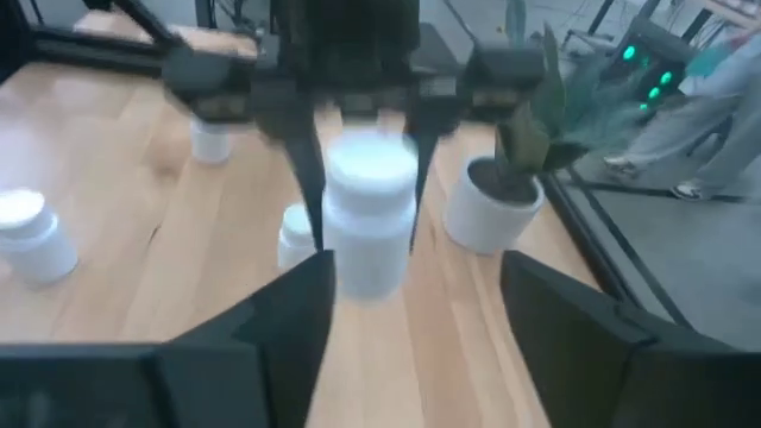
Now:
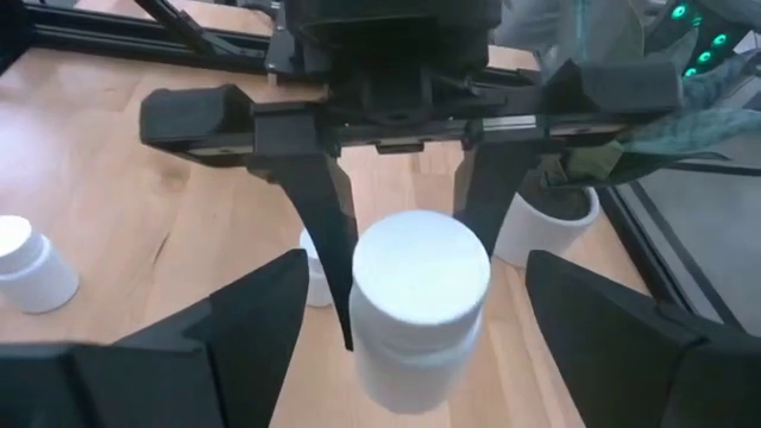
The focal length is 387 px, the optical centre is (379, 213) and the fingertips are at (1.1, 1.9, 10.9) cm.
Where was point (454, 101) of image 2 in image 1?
[398, 70]
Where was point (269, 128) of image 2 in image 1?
[261, 89]
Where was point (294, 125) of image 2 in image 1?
[280, 86]
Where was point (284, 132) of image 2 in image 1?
[273, 91]
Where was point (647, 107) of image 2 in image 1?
[524, 76]
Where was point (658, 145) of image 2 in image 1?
[579, 136]
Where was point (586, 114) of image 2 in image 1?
[491, 86]
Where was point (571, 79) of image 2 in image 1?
[475, 58]
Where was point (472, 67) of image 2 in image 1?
[410, 47]
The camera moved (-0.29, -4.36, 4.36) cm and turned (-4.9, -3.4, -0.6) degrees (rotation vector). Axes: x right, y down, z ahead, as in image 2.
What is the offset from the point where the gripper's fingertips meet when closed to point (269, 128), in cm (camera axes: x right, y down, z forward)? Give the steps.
Same point in image 1: (261, 89)
Lens distortion: small
With the camera's turn undone = (261, 89) rotated by (4.9, 3.4, 0.6) degrees = (284, 53)
Parallax in y = 53 - 128 = -75 px
Pixels from centre = 53 - 213 = -160 px
Depth = (focal length · move down - pixels from centre · move ahead) / parallax = (387 · (-4.36) - (-160) · 4.36) / (-75) = (-1687.32 - (-697.6)) / (-75) = -989.72 / (-75) = 13.2 cm
Right of the camera = (x - centre x) · depth / focal length = (269 - 379) · 13.2 / 387 = -3.8 cm
Down from the camera = (y - centre y) · depth / focal length = (128 - 213) · 13.2 / 387 = -2.9 cm
Offset = (right, down, depth) - fingertips = (-3.8, -2.9, 13.2) - (1.1, 1.9, 10.9) = (-4.9, -4.8, 2.3) cm
Would the fingertips close on that exact spot? no
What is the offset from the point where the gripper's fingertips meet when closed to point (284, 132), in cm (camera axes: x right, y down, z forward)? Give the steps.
Same point in image 1: (273, 91)
Lens distortion: small
With the camera's turn undone = (273, 91) rotated by (4.9, 3.4, 0.6) degrees = (296, 55)
Parallax in y = 55 - 132 = -77 px
Pixels from centre = 55 - 213 = -158 px
Depth = (focal length · move down - pixels from centre · move ahead) / parallax = (387 · (-4.36) - (-158) · 4.36) / (-77) = (-1687.32 - (-688.88)) / (-77) = -998.44 / (-77) = 13.0 cm
Right of the camera = (x - centre x) · depth / focal length = (284 - 379) · 13.0 / 387 = -3.2 cm
Down from the camera = (y - centre y) · depth / focal length = (132 - 213) · 13.0 / 387 = -2.7 cm
Offset = (right, down, depth) - fingertips = (-3.2, -2.7, 13.0) - (1.1, 1.9, 10.9) = (-4.3, -4.6, 2.1) cm
Would the fingertips close on that exact spot? no
